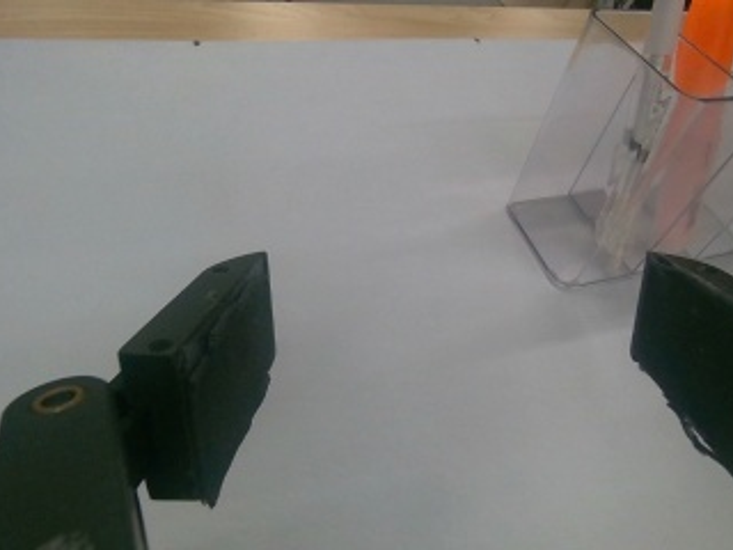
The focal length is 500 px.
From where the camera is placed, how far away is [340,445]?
6.76 inches

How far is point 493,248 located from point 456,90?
0.14 m

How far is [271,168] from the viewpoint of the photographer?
25.8 cm

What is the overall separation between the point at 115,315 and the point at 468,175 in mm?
184

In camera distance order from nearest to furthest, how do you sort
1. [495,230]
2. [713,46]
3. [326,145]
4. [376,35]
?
[713,46], [495,230], [326,145], [376,35]

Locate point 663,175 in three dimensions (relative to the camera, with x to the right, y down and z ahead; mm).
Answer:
(108, -36, 172)

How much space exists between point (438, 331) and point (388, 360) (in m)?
0.03

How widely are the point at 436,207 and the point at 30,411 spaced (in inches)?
8.29

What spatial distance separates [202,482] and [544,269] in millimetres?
199

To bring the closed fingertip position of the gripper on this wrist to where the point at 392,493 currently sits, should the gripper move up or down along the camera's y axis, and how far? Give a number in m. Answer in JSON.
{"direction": "down", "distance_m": 0.070}

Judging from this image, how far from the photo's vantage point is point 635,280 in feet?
0.77

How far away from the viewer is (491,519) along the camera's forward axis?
161 millimetres

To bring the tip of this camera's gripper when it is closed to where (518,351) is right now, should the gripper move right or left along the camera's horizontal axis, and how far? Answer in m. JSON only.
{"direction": "right", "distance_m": 0.045}

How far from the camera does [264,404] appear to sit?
7.02 inches

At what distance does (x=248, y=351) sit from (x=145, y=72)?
27.5cm

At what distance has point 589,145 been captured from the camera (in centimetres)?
19.0

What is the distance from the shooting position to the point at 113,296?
0.656ft

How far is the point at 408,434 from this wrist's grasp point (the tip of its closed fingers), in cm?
8.6

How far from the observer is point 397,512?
160mm

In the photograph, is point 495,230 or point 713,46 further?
point 495,230

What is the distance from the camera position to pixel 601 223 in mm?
194

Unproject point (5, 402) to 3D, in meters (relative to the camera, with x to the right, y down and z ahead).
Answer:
(-0.117, 0.042, 0.170)

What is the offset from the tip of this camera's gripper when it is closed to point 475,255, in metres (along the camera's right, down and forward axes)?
(0.034, -0.011, 0.124)

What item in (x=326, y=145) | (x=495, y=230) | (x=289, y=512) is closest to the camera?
(x=289, y=512)

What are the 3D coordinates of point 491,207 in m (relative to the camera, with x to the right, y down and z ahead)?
(0.066, -0.036, 0.257)

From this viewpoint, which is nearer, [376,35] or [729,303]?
[729,303]

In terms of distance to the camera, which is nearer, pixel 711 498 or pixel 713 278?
pixel 713 278
